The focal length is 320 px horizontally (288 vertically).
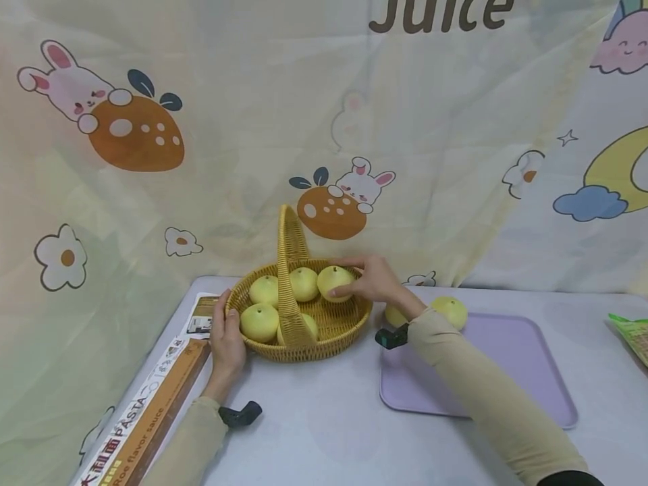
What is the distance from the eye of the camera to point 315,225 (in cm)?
61.1

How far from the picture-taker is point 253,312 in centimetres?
55.2

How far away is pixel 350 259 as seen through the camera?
1.840 feet

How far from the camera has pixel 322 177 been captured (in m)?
0.527

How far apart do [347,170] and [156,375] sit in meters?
0.487

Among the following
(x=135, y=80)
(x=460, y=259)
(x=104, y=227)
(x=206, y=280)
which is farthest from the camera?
(x=206, y=280)

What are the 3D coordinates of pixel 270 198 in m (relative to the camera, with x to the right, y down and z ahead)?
(-0.097, -0.090, 0.576)

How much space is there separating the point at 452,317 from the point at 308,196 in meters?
0.348

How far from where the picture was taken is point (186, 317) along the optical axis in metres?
0.648

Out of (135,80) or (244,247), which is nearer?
(135,80)

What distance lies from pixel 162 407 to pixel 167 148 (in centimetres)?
44.4

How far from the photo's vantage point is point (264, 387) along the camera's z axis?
1.771 ft

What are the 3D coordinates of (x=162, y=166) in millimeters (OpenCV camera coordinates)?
(-263, -139, 525)

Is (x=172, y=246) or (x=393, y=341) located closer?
(x=393, y=341)

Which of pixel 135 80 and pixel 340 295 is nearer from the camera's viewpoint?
pixel 135 80

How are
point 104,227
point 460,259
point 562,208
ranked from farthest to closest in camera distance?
point 460,259 → point 562,208 → point 104,227

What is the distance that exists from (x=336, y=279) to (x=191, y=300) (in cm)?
32.7

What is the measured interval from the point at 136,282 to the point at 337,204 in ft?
1.231

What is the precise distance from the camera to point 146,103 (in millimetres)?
457

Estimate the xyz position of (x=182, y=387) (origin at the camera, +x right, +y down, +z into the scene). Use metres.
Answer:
(-0.230, 0.261, 0.523)

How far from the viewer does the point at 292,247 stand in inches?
25.89

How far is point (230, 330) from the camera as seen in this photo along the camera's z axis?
1.728 feet

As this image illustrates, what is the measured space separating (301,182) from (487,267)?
0.433 meters
